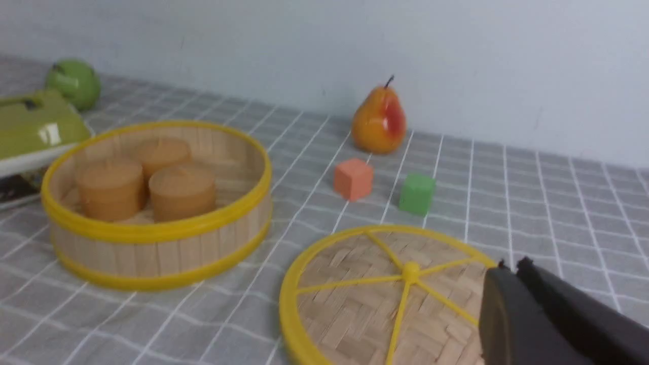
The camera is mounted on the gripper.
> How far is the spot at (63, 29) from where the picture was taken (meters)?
About 0.919 meters from the camera.
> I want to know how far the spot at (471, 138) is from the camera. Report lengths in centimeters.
Estimated at 76.9 centimeters.
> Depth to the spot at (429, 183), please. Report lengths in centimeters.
Somewhere near 55.7 centimeters.
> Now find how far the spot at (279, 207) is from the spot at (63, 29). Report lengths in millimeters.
Estimated: 683 millimeters.
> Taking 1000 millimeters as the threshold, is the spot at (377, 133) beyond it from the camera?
no
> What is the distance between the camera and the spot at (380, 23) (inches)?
28.4 inches or so.
